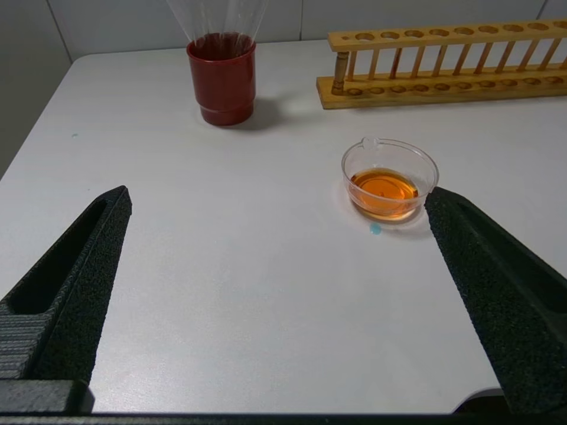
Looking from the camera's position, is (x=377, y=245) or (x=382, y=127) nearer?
(x=377, y=245)

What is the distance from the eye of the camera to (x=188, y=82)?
552 mm

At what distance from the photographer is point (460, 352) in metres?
0.295

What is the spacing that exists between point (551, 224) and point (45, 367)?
17.04 inches

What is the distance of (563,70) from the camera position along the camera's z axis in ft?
1.777

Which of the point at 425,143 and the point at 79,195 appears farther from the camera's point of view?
the point at 425,143

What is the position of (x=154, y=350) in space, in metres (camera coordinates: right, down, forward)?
(-0.099, 0.106, 0.284)

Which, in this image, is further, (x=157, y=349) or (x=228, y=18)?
(x=228, y=18)

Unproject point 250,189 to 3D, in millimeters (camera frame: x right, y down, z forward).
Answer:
(-36, -25, 403)

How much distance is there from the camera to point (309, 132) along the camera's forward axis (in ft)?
1.551

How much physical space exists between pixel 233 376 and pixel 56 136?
382 millimetres

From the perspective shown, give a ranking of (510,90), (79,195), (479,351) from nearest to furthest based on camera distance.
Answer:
(479,351)
(79,195)
(510,90)

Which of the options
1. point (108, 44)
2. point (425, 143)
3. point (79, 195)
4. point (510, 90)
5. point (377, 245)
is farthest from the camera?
point (108, 44)

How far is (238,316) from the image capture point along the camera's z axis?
0.307m

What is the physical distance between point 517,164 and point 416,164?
12.3 cm

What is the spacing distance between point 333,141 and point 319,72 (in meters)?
0.163

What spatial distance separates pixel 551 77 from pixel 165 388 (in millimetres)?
595

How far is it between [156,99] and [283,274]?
1.089 ft

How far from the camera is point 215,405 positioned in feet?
0.856

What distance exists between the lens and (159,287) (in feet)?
1.054

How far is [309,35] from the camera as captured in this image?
2.152 feet

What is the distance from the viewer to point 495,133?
1.563 feet

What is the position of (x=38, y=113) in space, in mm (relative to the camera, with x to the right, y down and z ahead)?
(-499, -203, 726)
